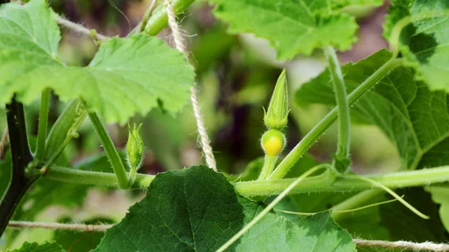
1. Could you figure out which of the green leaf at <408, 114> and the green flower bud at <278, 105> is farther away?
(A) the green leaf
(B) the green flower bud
(A)
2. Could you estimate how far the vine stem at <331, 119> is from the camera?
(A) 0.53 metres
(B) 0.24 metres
(A)
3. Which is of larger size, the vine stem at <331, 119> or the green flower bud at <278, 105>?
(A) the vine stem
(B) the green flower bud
(A)
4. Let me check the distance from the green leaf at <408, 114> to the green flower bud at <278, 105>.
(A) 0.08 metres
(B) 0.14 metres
(B)
